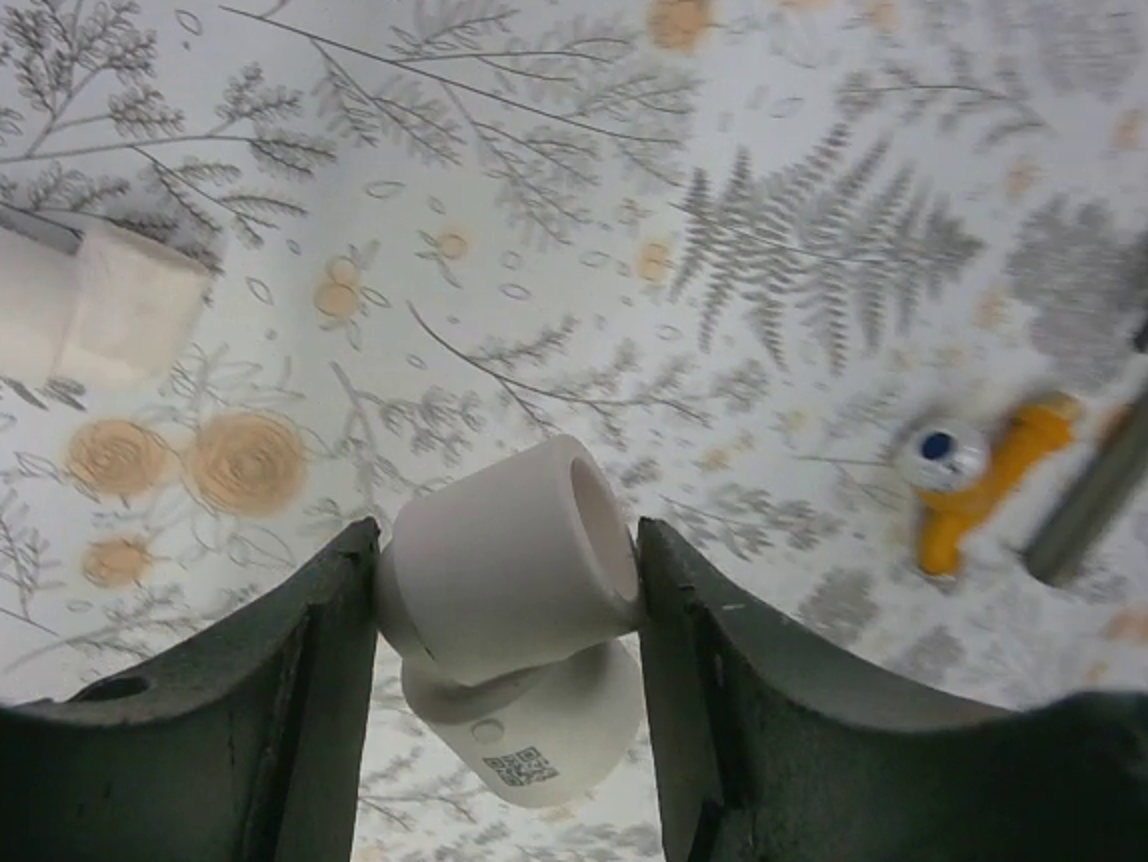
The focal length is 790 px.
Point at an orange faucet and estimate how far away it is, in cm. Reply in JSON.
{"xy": [1041, 427], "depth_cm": 38.0}
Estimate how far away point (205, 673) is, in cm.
7.9
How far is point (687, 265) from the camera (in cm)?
29.8
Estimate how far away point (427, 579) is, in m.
0.124
